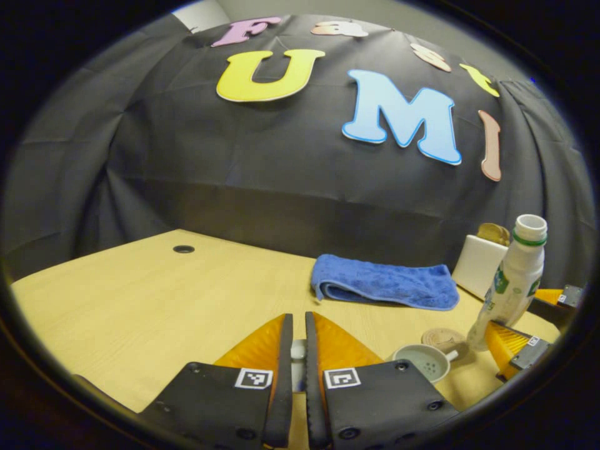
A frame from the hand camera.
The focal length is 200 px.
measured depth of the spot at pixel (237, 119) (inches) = 21.2
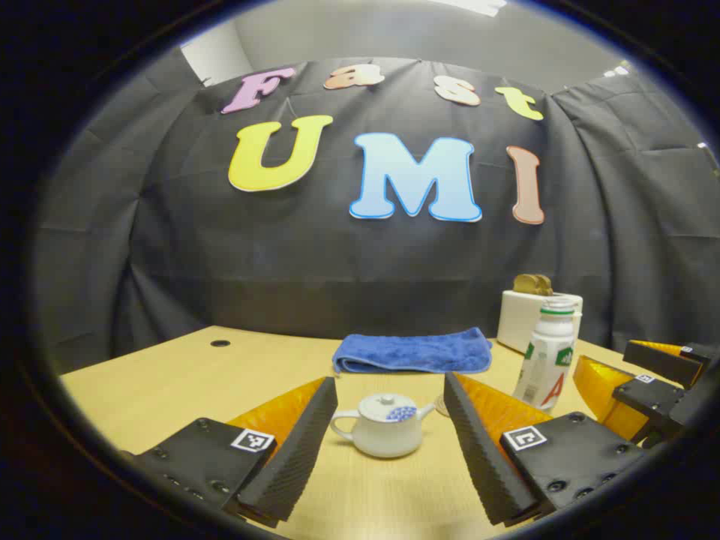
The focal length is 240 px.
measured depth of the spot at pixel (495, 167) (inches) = 25.7
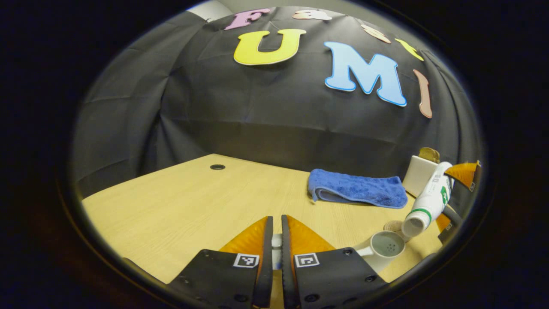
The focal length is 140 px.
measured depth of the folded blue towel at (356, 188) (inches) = 14.4
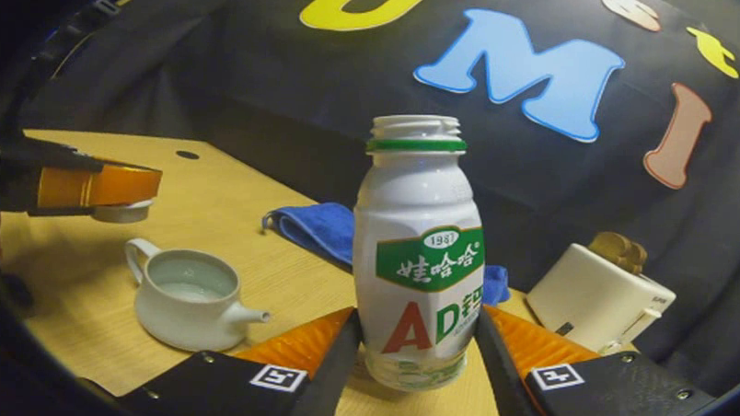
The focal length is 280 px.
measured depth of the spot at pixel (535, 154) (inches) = 17.1
